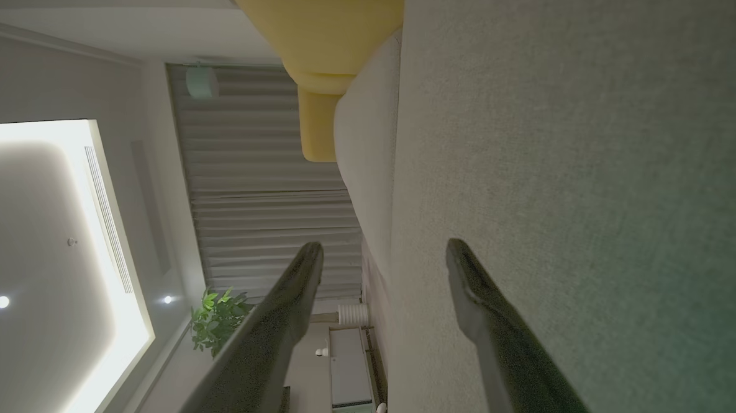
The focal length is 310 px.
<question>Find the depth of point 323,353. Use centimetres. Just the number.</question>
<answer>313.1</answer>
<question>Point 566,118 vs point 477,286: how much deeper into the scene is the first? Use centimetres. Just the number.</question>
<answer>3.6</answer>
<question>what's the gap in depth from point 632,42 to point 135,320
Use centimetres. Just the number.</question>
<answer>291.5</answer>
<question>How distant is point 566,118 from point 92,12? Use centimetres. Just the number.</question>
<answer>234.6</answer>
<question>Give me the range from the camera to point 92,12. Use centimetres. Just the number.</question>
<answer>161.6</answer>
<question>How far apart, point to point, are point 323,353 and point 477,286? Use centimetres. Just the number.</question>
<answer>344.9</answer>
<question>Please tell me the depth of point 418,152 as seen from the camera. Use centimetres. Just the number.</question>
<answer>27.5</answer>
